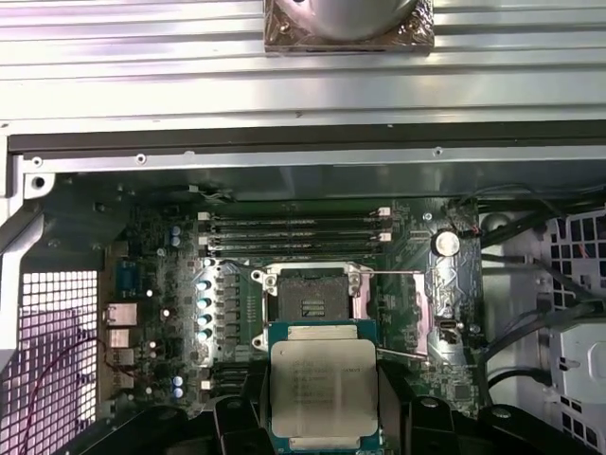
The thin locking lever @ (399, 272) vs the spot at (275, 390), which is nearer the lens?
the spot at (275, 390)
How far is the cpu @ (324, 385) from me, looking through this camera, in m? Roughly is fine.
0.15 m
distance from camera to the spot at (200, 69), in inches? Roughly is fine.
14 in
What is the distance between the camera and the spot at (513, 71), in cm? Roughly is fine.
35 cm
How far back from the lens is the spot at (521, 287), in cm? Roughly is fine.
33 cm
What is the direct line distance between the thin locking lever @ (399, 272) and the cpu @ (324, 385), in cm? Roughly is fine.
18 cm
